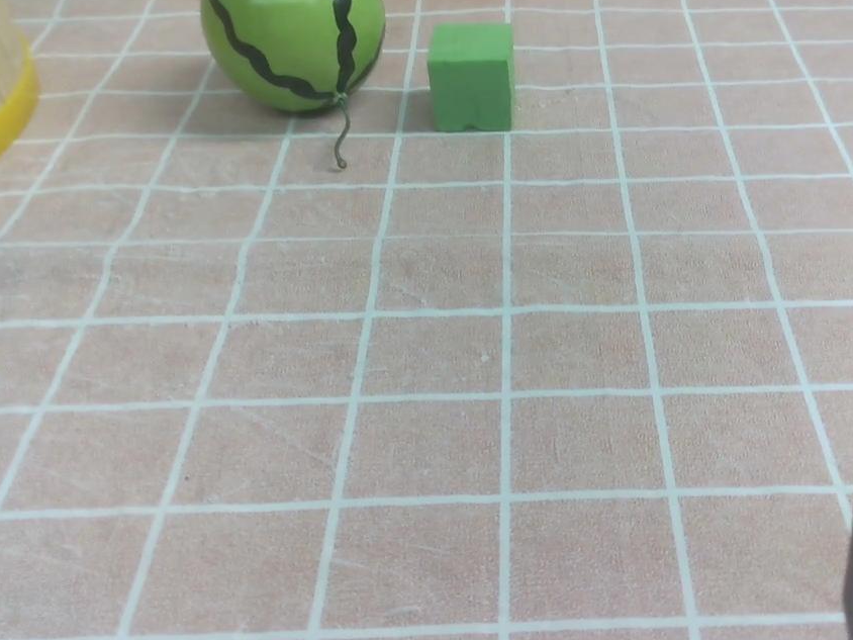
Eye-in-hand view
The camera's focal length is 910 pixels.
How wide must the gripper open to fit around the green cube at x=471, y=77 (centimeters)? 3.6 cm wide.
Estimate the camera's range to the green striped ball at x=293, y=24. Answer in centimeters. Roughly 37.7 cm.
